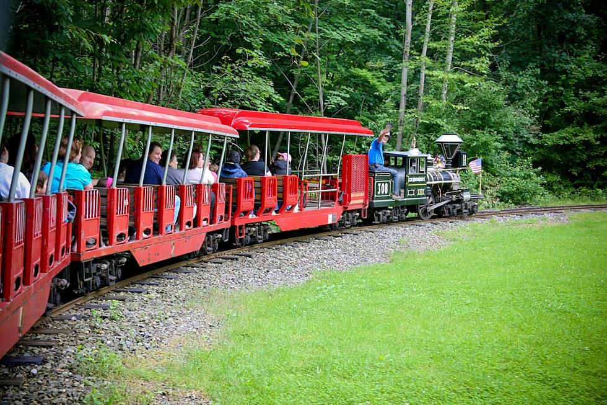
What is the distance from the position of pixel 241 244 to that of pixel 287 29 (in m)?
12.6

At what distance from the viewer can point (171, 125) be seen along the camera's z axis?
9672 mm

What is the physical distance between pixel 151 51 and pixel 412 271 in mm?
8130

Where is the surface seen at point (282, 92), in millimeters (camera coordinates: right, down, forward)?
(-932, -4926, 28375)

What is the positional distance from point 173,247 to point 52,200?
398cm

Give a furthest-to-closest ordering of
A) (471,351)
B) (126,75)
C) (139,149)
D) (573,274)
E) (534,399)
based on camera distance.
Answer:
(139,149) → (126,75) → (573,274) → (471,351) → (534,399)

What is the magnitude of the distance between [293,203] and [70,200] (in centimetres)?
705

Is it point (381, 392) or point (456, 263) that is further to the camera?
point (456, 263)

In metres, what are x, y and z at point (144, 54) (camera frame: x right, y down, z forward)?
(-3.98, -3.67, 15.74)

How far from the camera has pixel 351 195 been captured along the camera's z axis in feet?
55.5

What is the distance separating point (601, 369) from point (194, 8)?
59.1 feet

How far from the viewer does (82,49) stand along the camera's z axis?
12.8 metres

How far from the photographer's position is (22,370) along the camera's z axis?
565cm

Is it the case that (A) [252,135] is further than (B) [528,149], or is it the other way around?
(B) [528,149]

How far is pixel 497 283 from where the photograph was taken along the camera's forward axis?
9977mm

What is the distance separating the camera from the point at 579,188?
1240 inches

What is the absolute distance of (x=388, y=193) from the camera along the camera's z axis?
18.7 meters

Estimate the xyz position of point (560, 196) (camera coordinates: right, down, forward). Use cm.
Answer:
(1237, -27, 3036)

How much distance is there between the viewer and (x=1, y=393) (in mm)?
5086

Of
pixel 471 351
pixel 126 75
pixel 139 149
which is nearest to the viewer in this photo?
pixel 471 351

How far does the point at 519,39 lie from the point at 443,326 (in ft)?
99.5

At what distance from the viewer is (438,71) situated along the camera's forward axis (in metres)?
25.8

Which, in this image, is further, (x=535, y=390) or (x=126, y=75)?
(x=126, y=75)
